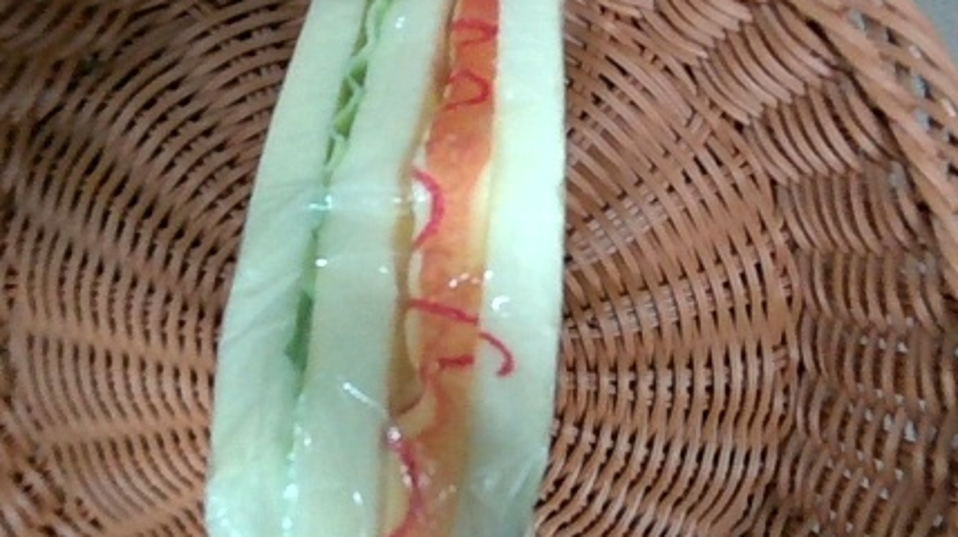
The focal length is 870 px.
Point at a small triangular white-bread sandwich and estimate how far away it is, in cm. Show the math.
Location: (390, 341)
Edge pixels: (226, 312), (558, 338)
Size in pixels = sqrt((558 - 226)^2 + (338 - 312)^2) = 333 px
Actual size ≈ 4.9 cm
Depth = focal length * actual size / size in pixels = 870 * 4.9 / 333 = 12.8 cm
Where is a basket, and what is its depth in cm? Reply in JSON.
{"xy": [36, 61], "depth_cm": 21.2}
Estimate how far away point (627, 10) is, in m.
0.205
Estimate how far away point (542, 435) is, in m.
0.124
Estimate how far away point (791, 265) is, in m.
0.220
